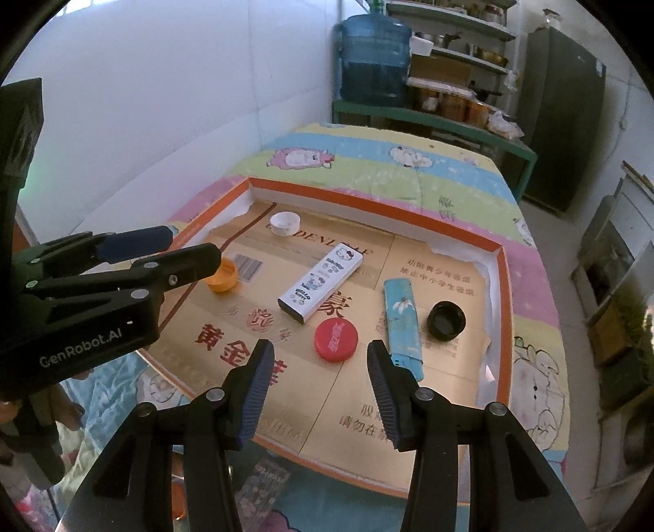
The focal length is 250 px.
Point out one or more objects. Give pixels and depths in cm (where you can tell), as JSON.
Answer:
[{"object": "blue lighter", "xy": [402, 323], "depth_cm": 17.1}, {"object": "white patterned box", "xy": [320, 282], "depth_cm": 19.3}, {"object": "shallow orange-rimmed cardboard tray", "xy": [366, 204], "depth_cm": 25.0}, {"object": "black cap", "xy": [446, 320], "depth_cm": 17.7}, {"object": "dark fridge", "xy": [559, 114]}, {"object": "blue water jug", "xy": [376, 57]}]

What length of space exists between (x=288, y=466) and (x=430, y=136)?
1.69 metres

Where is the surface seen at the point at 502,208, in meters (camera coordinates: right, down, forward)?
(0.286, -0.113, 0.316)

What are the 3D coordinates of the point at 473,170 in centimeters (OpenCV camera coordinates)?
(30.6, -22.0, 40.8)

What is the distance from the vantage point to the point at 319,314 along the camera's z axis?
0.621 feet

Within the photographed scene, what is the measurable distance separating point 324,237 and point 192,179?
0.24 m

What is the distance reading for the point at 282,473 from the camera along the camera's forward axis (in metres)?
0.11

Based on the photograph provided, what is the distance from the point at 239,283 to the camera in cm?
20.9

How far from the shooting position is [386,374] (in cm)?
9.0

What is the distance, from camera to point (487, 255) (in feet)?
0.71

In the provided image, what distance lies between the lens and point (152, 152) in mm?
241

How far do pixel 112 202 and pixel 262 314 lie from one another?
23.2 centimetres

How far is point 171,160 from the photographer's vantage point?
0.906ft

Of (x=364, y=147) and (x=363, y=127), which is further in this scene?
(x=363, y=127)

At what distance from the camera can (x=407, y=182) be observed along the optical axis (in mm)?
345

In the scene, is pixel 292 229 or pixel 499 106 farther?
pixel 499 106

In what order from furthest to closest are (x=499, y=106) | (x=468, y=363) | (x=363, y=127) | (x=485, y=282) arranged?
(x=499, y=106)
(x=363, y=127)
(x=485, y=282)
(x=468, y=363)

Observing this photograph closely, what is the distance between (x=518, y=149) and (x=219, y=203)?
0.98 m
